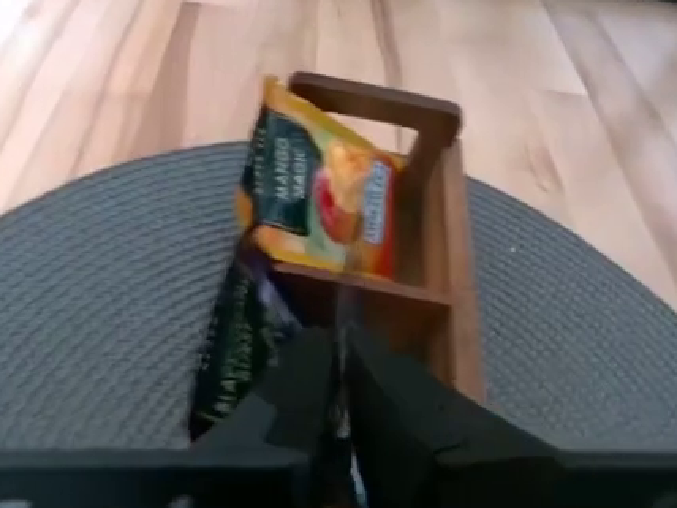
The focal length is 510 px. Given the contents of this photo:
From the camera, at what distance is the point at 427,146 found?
0.695 feet

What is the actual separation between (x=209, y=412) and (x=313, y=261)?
67mm

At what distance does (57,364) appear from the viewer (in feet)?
0.57

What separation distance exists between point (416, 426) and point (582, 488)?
0.03 metres

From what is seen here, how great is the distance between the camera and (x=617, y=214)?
0.946 feet

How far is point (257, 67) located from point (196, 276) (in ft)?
0.52

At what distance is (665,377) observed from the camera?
22.5cm

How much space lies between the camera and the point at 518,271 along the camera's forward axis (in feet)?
0.81

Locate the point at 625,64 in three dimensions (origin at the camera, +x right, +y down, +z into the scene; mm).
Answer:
(210, -140, 398)

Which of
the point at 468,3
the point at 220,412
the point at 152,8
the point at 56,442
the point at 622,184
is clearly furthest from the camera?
the point at 468,3

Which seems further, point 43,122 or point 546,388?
point 43,122

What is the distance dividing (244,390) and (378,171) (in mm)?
111

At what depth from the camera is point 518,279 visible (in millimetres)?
242

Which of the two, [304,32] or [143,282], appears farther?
[304,32]

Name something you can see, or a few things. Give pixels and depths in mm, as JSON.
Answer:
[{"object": "orange sachet", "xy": [320, 198], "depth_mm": 179}]

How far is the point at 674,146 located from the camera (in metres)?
0.34

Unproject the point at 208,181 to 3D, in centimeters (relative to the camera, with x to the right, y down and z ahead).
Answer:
(-6.3, -3.5, 24.1)

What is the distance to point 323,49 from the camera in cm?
33.4
